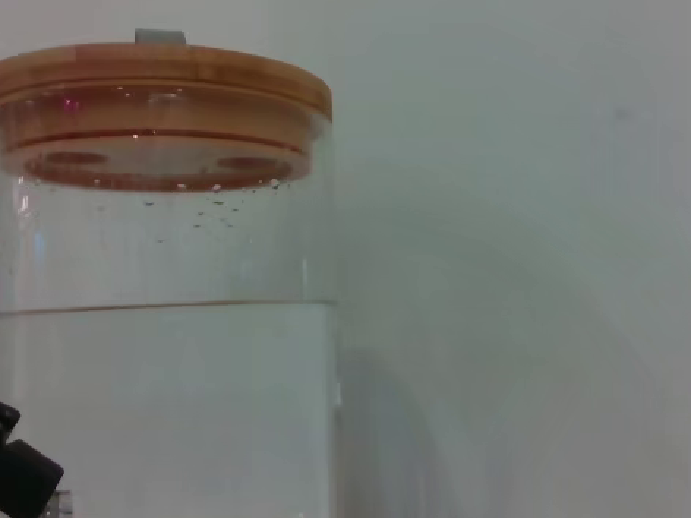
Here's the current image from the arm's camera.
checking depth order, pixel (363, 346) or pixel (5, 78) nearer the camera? pixel (5, 78)
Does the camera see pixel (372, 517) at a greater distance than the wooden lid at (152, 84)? yes
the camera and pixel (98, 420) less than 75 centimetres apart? yes
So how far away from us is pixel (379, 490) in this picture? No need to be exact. 49 centimetres
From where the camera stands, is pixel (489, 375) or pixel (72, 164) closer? pixel (72, 164)
